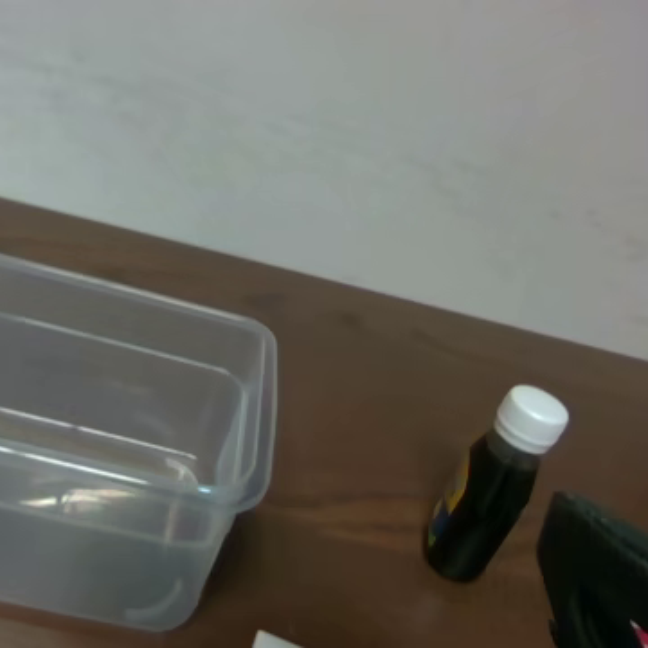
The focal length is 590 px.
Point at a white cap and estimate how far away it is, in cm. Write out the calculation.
Position in the image: (533, 413)
Endpoints: (513, 445), (548, 392)
Size in the image = √((548 - 513)² + (445 - 392)²) = 64 px
Physical size ≈ 3.2 cm
Depth = focal length · physical size / size in the image = 590 · 3.2 / 64 = 29.5 cm
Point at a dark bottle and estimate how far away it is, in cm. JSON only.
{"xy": [485, 497], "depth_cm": 29.5}
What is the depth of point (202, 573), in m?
0.224
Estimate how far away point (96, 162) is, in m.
0.574
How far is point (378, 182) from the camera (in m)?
0.570
